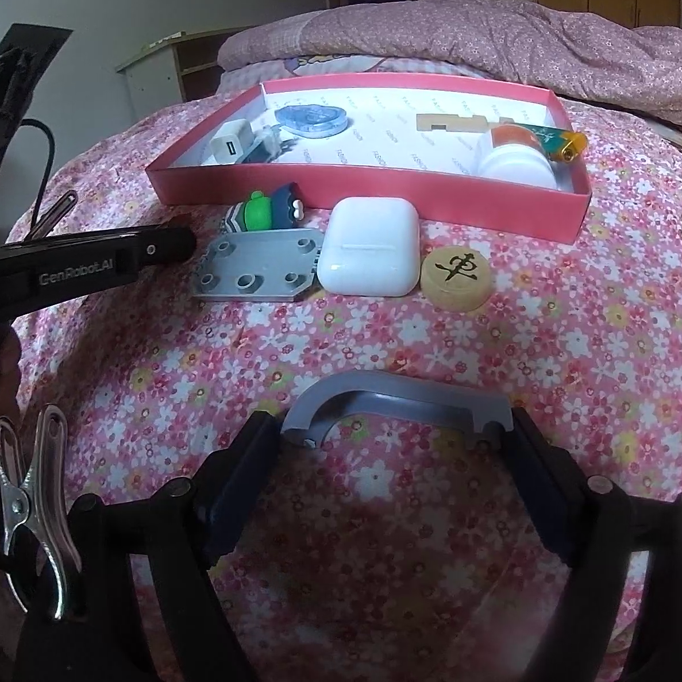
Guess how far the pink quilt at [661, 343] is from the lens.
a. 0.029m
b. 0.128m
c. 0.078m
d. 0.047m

b

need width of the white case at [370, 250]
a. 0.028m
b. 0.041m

b

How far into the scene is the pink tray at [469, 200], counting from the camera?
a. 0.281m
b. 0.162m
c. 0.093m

b

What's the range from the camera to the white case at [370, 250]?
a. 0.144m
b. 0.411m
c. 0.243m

a

